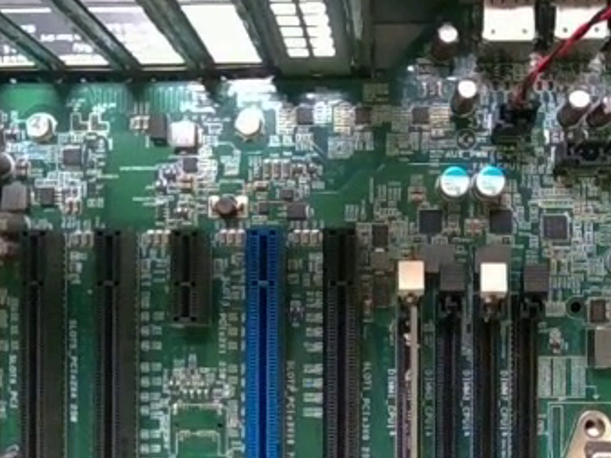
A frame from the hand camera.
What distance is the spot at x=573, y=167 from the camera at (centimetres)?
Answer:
19.0
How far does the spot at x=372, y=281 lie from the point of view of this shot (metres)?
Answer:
0.194
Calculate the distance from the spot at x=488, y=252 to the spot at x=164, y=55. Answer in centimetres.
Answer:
10.0
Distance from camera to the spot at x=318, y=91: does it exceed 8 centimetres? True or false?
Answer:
True
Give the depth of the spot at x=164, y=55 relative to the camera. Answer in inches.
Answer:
7.8
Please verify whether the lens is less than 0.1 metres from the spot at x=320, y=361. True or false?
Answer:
False
